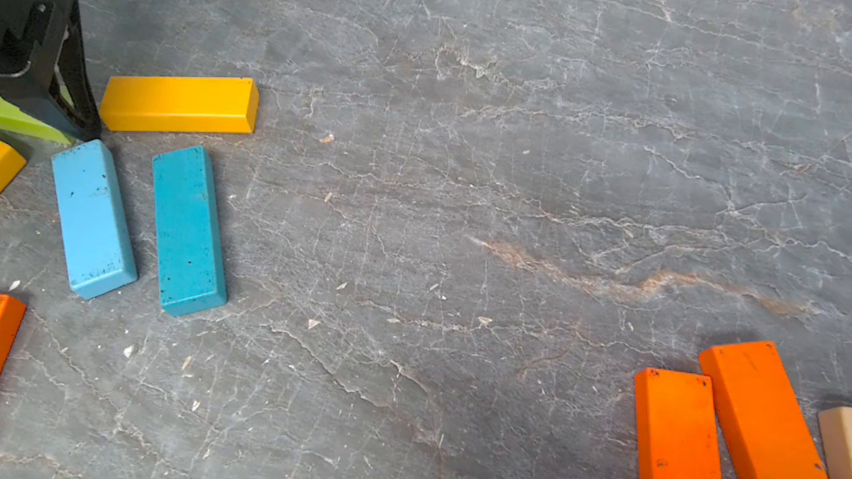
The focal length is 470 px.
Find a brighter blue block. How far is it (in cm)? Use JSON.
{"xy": [99, 259], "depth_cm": 25.0}
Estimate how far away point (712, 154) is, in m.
0.284
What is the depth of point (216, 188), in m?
0.283
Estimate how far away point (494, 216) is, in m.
0.271
